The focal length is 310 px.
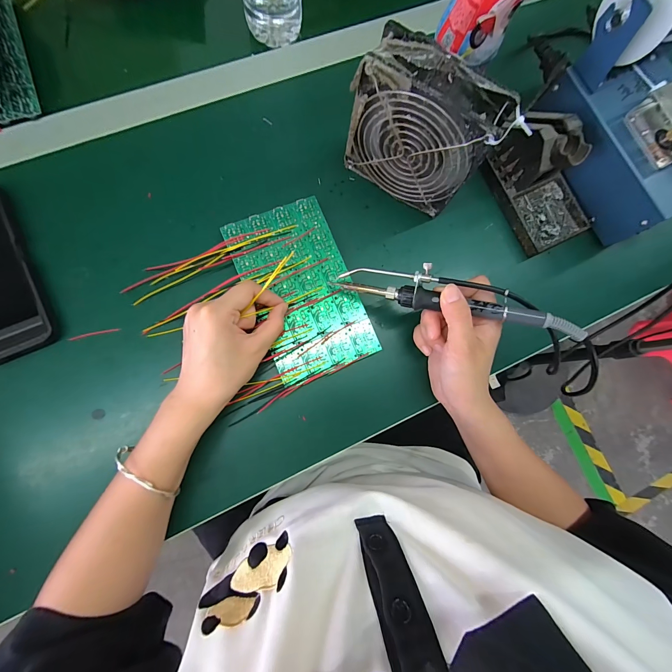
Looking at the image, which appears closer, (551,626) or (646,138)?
(551,626)

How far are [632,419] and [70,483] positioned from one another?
5.530 feet

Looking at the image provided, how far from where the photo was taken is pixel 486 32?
27.6 centimetres

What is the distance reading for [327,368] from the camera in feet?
0.989

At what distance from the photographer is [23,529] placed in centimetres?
27.3

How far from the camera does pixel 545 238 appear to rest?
1.149 feet

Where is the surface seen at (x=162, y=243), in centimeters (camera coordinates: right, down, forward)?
(-17.5, -9.4, 31.2)

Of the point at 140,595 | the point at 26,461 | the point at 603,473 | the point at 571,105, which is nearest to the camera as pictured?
the point at 140,595

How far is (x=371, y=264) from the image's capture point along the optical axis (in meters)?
0.332

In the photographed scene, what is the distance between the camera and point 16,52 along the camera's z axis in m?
0.318

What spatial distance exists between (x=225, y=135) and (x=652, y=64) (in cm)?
44.8

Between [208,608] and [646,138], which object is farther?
[646,138]

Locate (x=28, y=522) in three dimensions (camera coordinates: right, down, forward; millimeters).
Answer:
(-273, 165, 274)

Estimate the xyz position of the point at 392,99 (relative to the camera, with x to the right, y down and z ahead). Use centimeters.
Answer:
(4.5, -18.7, 24.4)

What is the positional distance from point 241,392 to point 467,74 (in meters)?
0.314

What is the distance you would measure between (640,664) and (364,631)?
0.401 ft

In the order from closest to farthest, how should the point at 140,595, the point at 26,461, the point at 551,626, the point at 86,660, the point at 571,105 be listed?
the point at 551,626 → the point at 86,660 → the point at 140,595 → the point at 26,461 → the point at 571,105

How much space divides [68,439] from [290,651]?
267 mm

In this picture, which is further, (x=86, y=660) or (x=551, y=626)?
(x=86, y=660)

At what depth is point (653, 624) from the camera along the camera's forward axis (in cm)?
15.9

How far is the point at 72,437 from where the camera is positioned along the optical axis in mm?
286

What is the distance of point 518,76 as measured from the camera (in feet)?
1.233

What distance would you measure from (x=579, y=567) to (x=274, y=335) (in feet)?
0.877
